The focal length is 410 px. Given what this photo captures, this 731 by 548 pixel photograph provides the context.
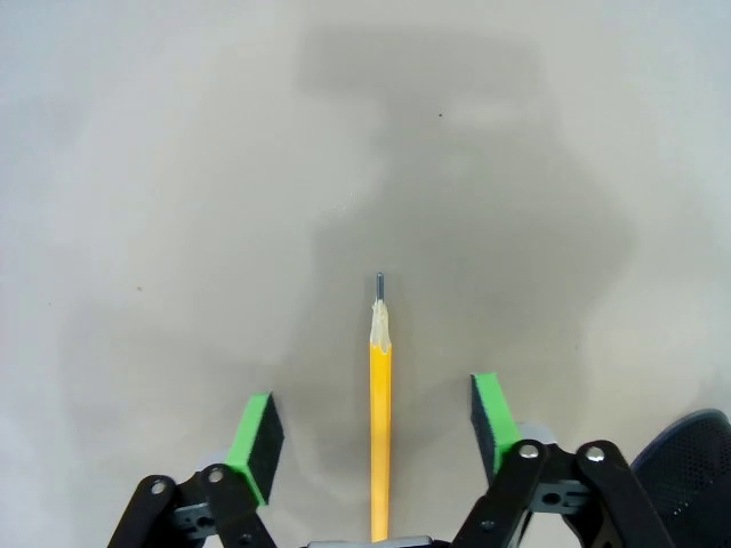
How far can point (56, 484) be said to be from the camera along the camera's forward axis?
188 millimetres

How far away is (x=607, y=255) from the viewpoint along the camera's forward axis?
132mm

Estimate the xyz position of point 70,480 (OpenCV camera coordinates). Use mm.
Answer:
(-181, 120, 185)

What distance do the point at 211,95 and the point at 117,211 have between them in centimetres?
5.6

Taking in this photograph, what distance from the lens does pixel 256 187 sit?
0.13m

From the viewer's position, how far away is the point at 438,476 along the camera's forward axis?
0.17 metres

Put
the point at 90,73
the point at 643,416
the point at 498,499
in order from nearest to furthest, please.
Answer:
the point at 498,499
the point at 90,73
the point at 643,416

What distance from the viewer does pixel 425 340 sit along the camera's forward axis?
5.70 inches

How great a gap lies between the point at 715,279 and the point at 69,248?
27.2cm

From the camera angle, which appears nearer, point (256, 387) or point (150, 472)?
point (256, 387)

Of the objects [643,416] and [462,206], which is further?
[643,416]

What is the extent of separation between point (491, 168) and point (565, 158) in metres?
0.03

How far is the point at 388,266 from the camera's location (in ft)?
0.45

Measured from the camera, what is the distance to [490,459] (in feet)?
0.36

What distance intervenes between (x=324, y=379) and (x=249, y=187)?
0.07m

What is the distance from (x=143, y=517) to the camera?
8.0cm

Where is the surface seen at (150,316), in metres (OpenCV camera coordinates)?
(-0.085, 0.013, 0.146)

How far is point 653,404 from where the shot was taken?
0.500 ft

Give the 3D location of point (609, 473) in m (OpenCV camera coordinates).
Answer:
(0.060, 0.047, 0.083)

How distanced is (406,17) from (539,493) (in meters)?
0.14

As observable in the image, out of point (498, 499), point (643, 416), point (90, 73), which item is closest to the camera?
point (498, 499)

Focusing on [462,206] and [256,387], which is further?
[256,387]

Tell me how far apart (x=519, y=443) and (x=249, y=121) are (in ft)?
0.41
